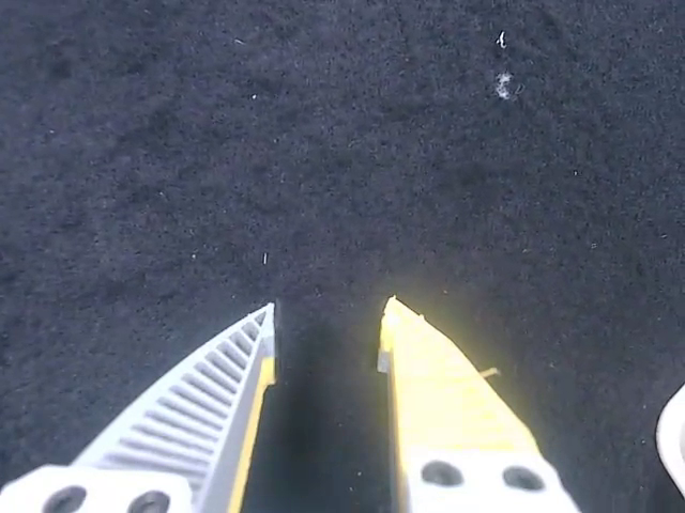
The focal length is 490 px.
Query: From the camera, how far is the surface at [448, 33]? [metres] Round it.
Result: From where the picture was taken, the surface at [448, 33] is about 0.19 m away.
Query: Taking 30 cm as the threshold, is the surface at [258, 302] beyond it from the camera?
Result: no
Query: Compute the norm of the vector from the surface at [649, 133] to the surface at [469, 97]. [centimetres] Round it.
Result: The distance separating the surface at [649, 133] and the surface at [469, 97] is roughly 9 cm.
